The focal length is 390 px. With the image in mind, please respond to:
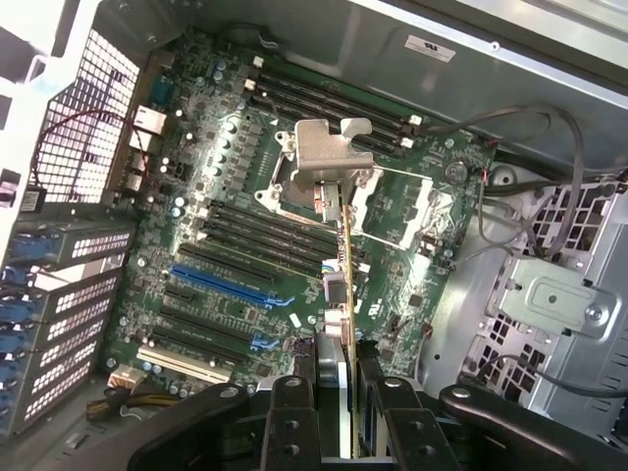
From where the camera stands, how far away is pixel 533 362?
30.6cm

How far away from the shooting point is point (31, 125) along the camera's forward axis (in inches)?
7.67

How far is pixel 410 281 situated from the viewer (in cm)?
35.9

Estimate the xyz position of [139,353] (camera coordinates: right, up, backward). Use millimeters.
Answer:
(-155, -102, -345)

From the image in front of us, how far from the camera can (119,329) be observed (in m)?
0.35

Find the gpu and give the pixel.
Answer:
(345,286)

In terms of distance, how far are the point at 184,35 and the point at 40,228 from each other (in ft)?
0.67

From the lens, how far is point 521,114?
0.903 ft

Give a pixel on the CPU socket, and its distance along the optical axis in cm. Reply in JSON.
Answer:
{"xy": [280, 193], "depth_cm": 34.6}

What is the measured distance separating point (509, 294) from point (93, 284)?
317 mm

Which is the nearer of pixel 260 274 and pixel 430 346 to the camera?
pixel 260 274

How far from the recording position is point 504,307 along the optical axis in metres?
0.28

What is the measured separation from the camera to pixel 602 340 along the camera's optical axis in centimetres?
29.0

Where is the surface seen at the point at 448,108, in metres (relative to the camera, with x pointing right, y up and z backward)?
(0.113, 0.109, -0.319)

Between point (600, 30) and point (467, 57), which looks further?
point (600, 30)

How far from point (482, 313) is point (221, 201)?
273 millimetres

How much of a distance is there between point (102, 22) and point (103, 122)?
0.07 metres

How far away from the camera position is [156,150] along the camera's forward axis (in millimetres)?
333

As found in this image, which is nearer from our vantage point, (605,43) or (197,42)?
(197,42)

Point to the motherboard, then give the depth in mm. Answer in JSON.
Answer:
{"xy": [196, 197], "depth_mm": 346}
